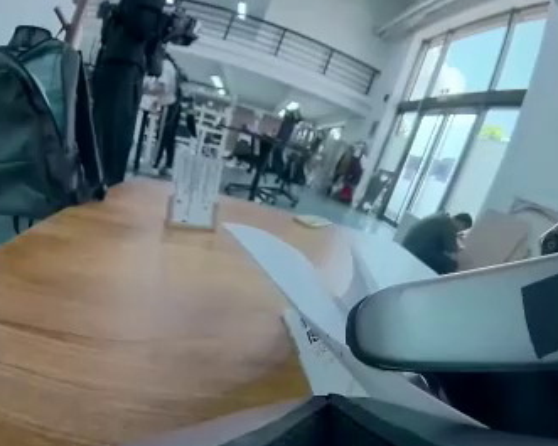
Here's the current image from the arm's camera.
Find the depth of the point at <474, 159>. Report lengths in m.

3.01 meters.

I need to know which of the point at <243, 367> and the point at <284, 192> is farther from the camera.

The point at <284, 192>.

Distance to the point at <440, 249> exceeds distance to the point at <186, 212> by how much? Report lengths in m.

1.41 meters.

Find the distance between the point at <540, 196> and the camera. Report lengths in m.

1.83 meters.

What depth would a depth sensor at the camera report for the point at <292, 231>? Report lengths in m.

0.71 meters.

The point at <540, 196> from the point at <284, 192>, distance? Report lengths in m.

3.02 meters.

Please estimate how far the point at <186, 212> lies from the point at <474, 159>. Report lengths in m.

3.93 meters.

Measure how far the point at <243, 367> and the point at <440, 249> are from each other. Report lengths in m.

2.22 meters.

